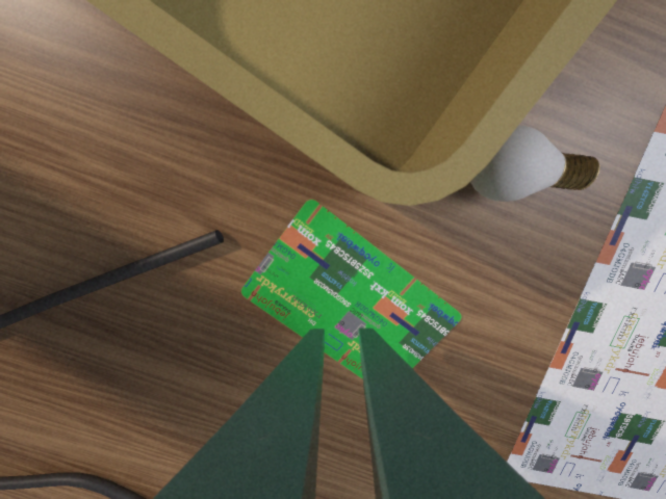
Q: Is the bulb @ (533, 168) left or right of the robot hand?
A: right
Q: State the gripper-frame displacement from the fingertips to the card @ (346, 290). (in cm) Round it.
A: 0 to the right, 0 up, 3 forward
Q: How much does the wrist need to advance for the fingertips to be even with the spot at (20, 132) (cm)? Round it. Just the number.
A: 3
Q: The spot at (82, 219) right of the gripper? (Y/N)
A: N
